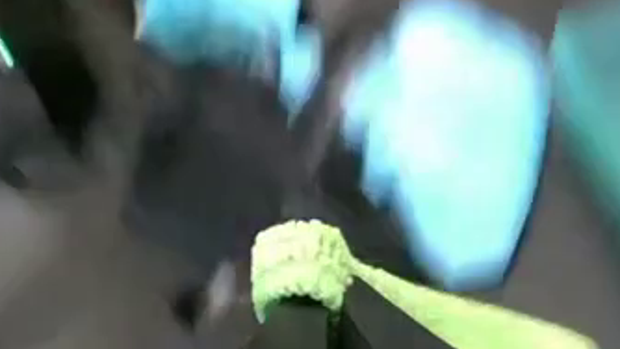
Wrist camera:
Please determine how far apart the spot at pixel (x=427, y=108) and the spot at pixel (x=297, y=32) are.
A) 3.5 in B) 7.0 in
B)
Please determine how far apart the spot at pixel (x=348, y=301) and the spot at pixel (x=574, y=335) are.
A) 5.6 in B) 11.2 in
B)
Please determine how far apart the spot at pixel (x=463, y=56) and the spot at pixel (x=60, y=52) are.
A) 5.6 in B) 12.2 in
B)
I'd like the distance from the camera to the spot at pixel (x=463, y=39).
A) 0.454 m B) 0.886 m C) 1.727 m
A)
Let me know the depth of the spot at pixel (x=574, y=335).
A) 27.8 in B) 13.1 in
B)
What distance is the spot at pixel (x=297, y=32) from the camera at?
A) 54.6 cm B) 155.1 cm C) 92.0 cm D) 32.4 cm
A)
